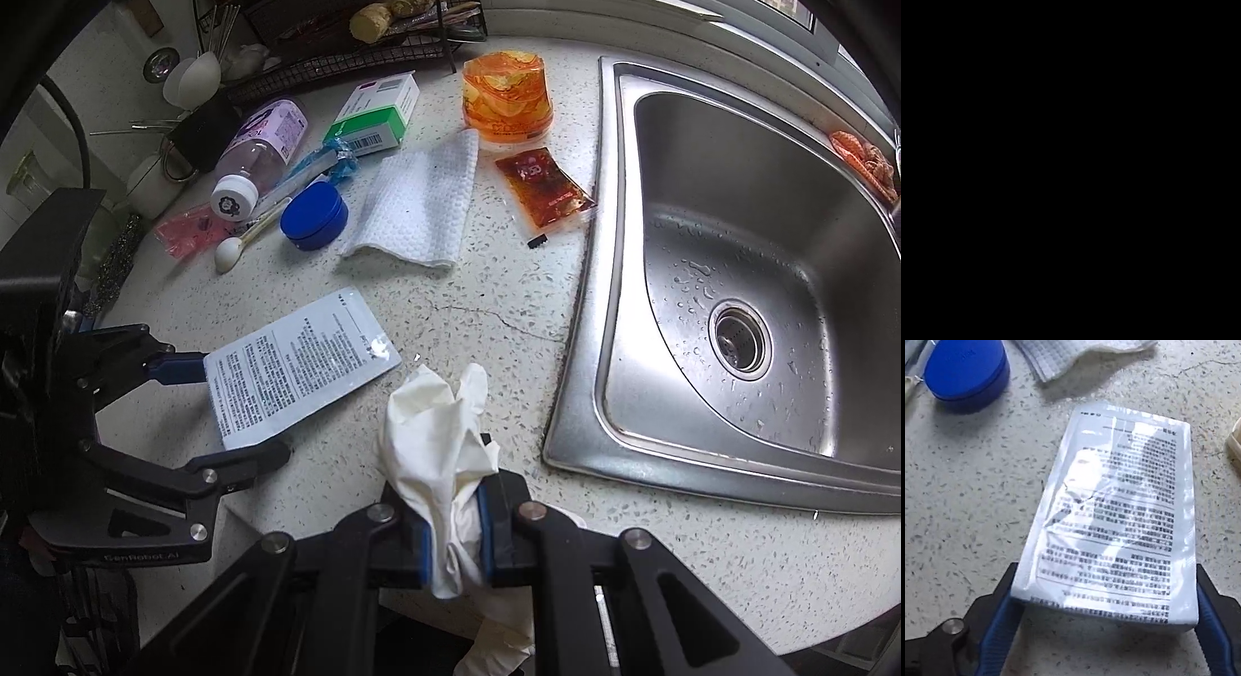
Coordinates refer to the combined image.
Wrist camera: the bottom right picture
How wide is the flat white printed packet located at 1118,513, for grasping purposes? (Unit: cm) Reply in plain English. -> About 5.6 centimeters, judging by the image.
Give me the range from the camera to the speckled counter located at 983,552. (Unit: cm) Reply in plain English. -> Depth: 11.8 centimeters.
Depth to the flat white printed packet located at 1118,513, please. (Unit: cm) Reply in plain English. -> The depth is 10.2 centimeters.
